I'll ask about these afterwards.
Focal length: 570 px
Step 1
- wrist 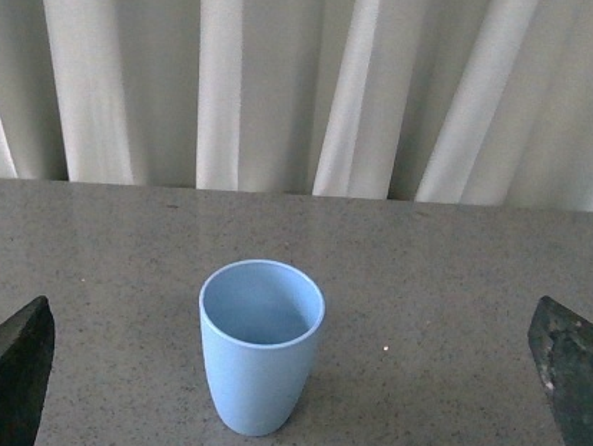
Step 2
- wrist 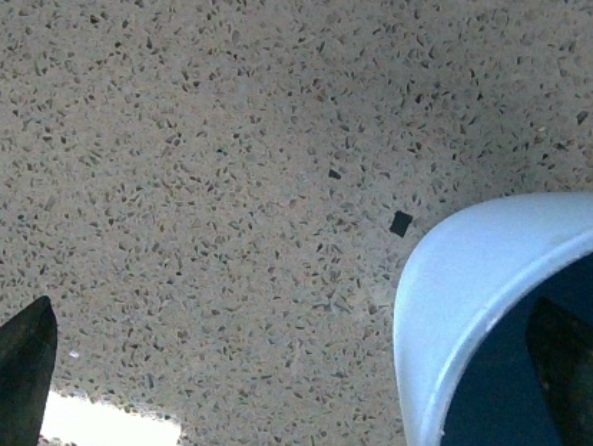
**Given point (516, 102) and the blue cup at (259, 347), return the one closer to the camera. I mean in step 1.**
blue cup at (259, 347)

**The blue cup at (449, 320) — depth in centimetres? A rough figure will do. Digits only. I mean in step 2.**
9

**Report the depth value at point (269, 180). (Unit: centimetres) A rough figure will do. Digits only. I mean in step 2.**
18

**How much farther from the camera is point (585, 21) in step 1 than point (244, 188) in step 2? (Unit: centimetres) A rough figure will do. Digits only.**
39

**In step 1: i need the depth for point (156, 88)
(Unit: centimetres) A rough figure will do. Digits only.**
61

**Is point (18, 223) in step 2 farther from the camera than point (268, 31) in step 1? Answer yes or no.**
no

